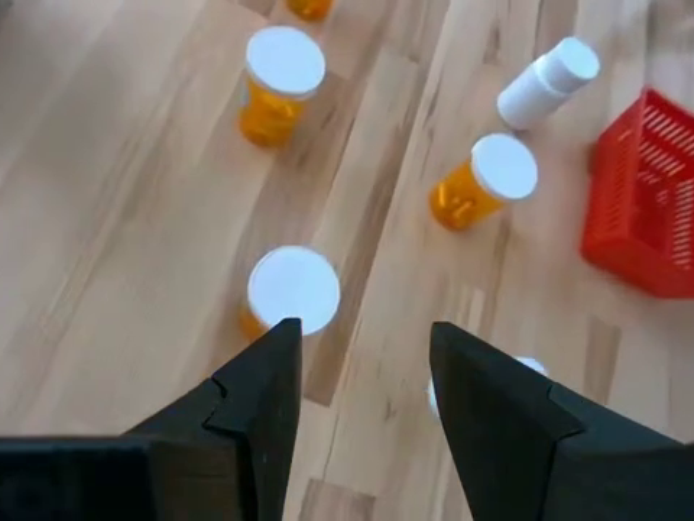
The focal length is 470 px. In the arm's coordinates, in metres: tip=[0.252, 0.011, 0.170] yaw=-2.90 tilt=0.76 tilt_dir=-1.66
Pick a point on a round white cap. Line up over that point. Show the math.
Round white cap: pixel (286, 64)
Where the gripper would land: (257, 402)
Gap right in the image: about -0.004 m
Gap up in the image: about 0.176 m
Image right, in the arm's axes = (cos(yaw), sin(yaw)) = (cos(-2.90), sin(-2.90)) = (-0.971, -0.239)
Image up, in the arm's axes = (-sin(yaw), cos(yaw)) = (0.239, -0.971)
Move = gap right * image right + gap up * image up = -0.004 * (-0.971, -0.239) + 0.176 * (0.239, -0.971) = (0.046, -0.170) m
New position = tip + move = (0.252, 0.011) + (0.046, -0.170) = (0.298, -0.159) m
Length of the move = sqrt(0.046^2 + (-0.170)^2) = 0.176 m
Lined up before moving (within 0.02 m)? 0.176 >= 0.02, so no
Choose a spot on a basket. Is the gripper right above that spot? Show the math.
Basket: pixel (665, 223)
Where the gripper would land: (257, 402)
Gap right in the image: about 0.357 m
Gap up in the image: about 0.159 m
Image right, in the arm's axes = (cos(yaw), sin(yaw)) = (cos(-2.90), sin(-2.90)) = (-0.971, -0.239)
Image up, in the arm's axes = (-sin(yaw), cos(yaw)) = (0.239, -0.971)
Move = gap right * image right + gap up * image up = 0.357 * (-0.971, -0.239) + 0.159 * (0.239, -0.971) = (-0.309, -0.240) m
New position = tip + move = (0.252, 0.011) + (-0.309, -0.240) = (-0.057, -0.229) m
Length of the move = sqrt((-0.309)^2 + (-0.240)^2) = 0.391 m
Lined up (within 0.02 m)? 0.391 >= 0.02, so no
